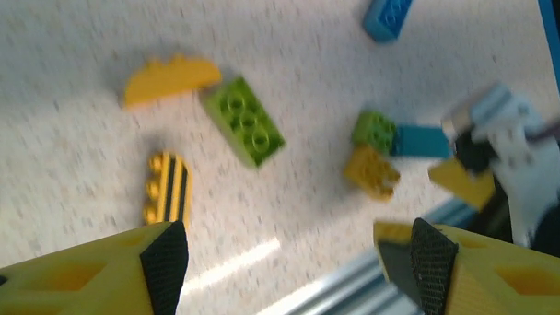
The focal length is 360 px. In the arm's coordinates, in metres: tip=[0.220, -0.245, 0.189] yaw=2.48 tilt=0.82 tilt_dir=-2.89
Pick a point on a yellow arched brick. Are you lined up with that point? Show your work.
Yellow arched brick: pixel (170, 79)
Where the gripper would land if lowered straight down: (166, 194)
Error right in the image ≈ -0.002 m
Error up in the image ≈ 0.071 m
Image right, in the arm's axes = (cos(yaw), sin(yaw)) = (cos(2.48), sin(2.48)) = (-0.789, 0.614)
Image up, in the arm's axes = (-sin(yaw), cos(yaw)) = (-0.614, -0.789)
Move = error right · image right + error up · image up = -0.002 · (-0.789, 0.614) + 0.071 · (-0.614, -0.789) = (-0.042, -0.057) m
Goal = tip + move = (0.220, -0.245) + (-0.042, -0.057) = (0.178, -0.302) m
Distance to move = √((-0.042)² + (-0.057)²) = 0.071 m
Lined up (within 0.02 m)? 0.071 ≥ 0.02, so no
